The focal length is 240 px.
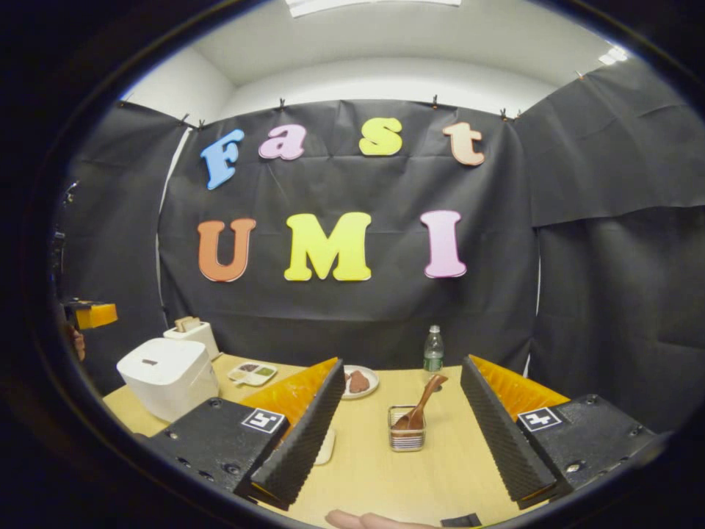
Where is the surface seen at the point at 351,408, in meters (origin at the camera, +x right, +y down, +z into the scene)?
(-0.026, 0.464, 0.559)

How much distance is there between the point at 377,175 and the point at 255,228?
596 millimetres

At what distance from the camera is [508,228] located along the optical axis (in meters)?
0.855

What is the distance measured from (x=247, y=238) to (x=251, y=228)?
0.163ft

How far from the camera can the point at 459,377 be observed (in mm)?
670

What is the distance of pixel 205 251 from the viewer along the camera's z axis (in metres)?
0.947

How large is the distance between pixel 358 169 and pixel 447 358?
1.022m

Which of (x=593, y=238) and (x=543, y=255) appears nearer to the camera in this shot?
(x=593, y=238)

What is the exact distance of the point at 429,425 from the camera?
1.427 feet

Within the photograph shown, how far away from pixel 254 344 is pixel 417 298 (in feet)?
2.486

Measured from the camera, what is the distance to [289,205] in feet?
3.217

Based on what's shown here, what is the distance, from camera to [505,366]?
825 millimetres

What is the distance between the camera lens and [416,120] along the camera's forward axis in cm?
95.5

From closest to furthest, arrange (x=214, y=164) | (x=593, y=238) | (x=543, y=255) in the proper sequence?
(x=593, y=238), (x=543, y=255), (x=214, y=164)

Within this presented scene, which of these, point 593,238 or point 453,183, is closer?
point 593,238

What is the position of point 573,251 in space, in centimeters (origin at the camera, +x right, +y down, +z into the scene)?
(81.8, -6.4, 58.7)

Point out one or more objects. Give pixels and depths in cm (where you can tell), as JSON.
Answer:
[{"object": "pale rice box", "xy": [326, 445]}, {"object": "wooden spoon", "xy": [421, 403], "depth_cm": 40.1}, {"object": "cooker", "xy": [168, 374]}, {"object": "wire chopstick holder", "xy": [405, 437]}]

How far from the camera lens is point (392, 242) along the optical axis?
93.5cm
